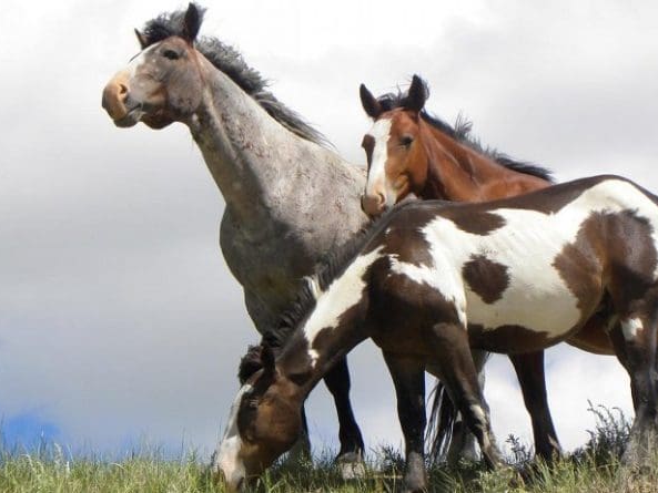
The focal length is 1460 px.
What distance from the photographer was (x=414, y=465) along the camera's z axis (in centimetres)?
840

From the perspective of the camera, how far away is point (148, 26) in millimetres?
9885

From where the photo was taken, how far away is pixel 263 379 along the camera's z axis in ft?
27.1

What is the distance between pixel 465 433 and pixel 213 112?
108 inches

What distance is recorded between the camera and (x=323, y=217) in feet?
31.4

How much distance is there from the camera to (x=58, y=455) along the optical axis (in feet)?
30.8

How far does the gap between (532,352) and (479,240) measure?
3.75 ft

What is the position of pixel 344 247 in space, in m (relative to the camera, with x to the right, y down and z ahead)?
(0.09, 0.01, 8.54)

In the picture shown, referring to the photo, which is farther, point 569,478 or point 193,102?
point 193,102

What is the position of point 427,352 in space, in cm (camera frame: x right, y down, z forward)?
(56, 60, 826)

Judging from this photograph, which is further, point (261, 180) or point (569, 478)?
point (261, 180)

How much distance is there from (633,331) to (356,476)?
2.05 metres

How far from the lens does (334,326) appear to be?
8.28 m

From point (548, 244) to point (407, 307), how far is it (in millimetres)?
965

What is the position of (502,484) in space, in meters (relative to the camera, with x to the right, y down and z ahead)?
(0.93, 1.29, 7.89)

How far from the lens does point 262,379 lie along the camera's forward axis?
8262mm

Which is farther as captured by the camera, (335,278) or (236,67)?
(236,67)

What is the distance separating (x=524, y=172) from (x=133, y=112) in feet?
9.48

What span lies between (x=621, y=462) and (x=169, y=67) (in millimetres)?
3856

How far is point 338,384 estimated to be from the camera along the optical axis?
9689 mm

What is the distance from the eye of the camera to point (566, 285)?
27.4ft
